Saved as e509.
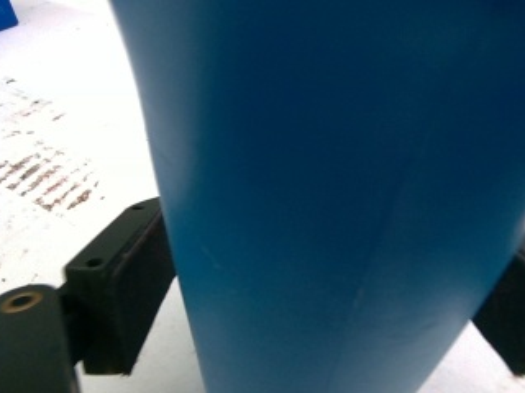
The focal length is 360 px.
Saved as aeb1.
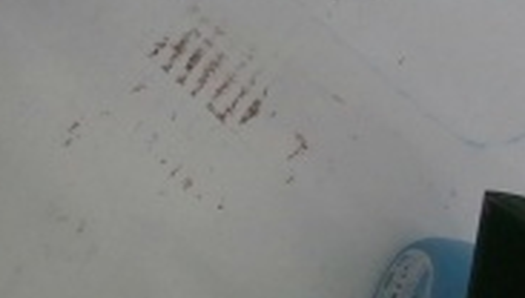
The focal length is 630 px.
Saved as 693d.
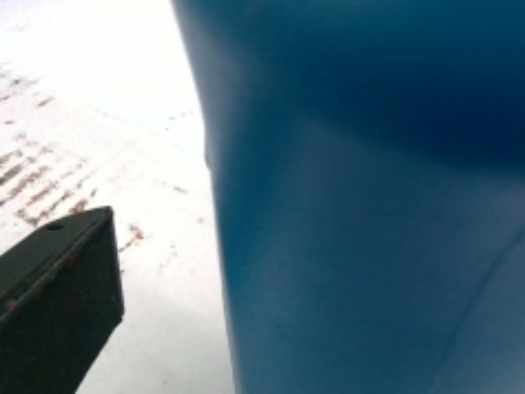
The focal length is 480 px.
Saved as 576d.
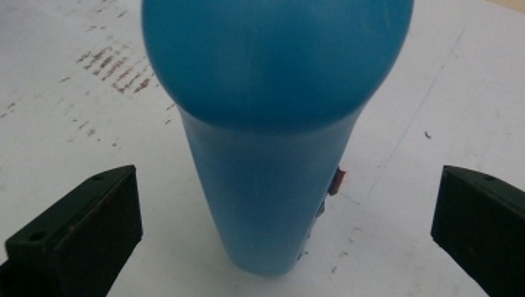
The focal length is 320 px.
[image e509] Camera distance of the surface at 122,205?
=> The camera is separated from the surface at 122,205 by 0.207 meters.
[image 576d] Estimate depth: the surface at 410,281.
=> From the look of it, the surface at 410,281 is 0.181 meters from the camera.
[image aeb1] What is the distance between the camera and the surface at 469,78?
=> The surface at 469,78 has a depth from the camera of 0.360 meters.
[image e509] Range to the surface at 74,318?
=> From the lens, the surface at 74,318 is about 0.065 meters away.
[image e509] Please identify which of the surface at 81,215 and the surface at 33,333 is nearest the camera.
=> For the surface at 81,215 versus the surface at 33,333, closer to the camera is the surface at 33,333.
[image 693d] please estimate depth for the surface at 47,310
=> From where the picture was taken, the surface at 47,310 is about 0.072 meters away.
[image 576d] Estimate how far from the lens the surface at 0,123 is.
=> The z-distance from the camera to the surface at 0,123 is 0.239 meters.
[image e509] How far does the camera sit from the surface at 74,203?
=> Measured from the camera, the surface at 74,203 is 0.206 meters away.
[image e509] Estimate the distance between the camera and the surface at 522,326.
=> Looking through the camera, the surface at 522,326 is about 0.074 meters away.
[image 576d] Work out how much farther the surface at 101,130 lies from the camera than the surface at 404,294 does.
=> Along the optical axis, the surface at 101,130 is offset behind the surface at 404,294 by 0.057 meters.
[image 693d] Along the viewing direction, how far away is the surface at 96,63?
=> The camera sees the surface at 96,63 at a depth of 0.319 meters.
